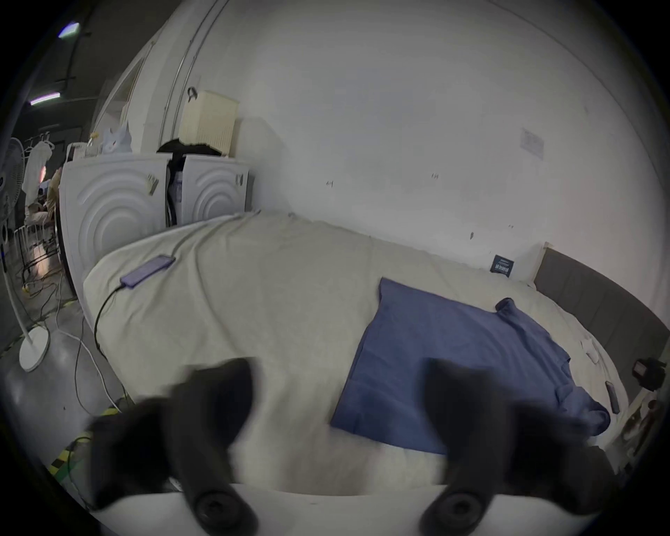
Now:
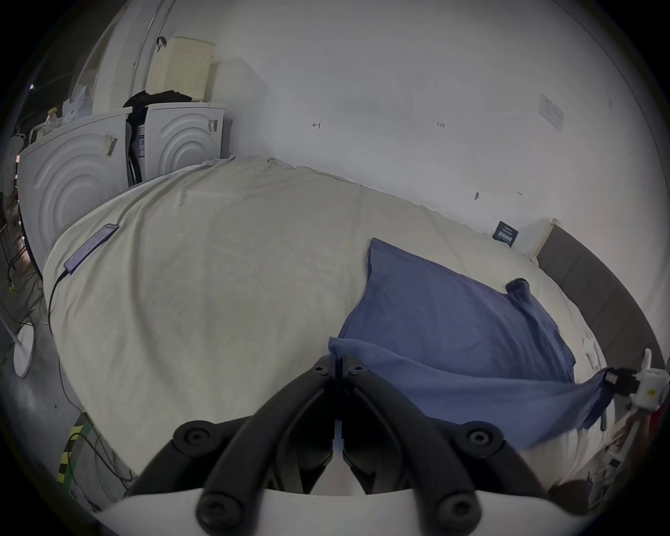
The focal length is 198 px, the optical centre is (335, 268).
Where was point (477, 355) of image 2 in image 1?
[466, 351]
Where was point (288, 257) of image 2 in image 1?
[322, 290]
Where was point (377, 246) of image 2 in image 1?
[386, 283]
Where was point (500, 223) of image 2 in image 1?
[496, 256]
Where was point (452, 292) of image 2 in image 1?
[444, 312]
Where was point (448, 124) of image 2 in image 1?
[441, 175]
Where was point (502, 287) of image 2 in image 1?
[492, 307]
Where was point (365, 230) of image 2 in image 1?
[375, 271]
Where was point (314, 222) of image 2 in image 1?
[337, 267]
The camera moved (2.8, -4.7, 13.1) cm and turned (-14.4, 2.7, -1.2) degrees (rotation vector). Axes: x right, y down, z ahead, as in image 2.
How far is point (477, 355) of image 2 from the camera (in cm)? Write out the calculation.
In image 1: (466, 351)
Lens distortion: too large to triangulate
Depth ≈ 23.6 cm
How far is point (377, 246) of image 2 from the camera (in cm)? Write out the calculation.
In image 1: (386, 283)
Lens distortion: small
With the camera's turn undone = (386, 283) rotated by (14.4, -2.7, 1.2) degrees = (377, 234)
Disparity in y = 234 − 246 = -12 px
Pixels from centre = 234 − 268 = -34 px
Depth = (focal length × move down − pixels from centre × move ahead) / disparity = (198 × (-4.7) − (-34) × 13.1) / (-12) = (-930.6 − (-445.4)) / (-12) = -485.2 / (-12) = 40.4 cm
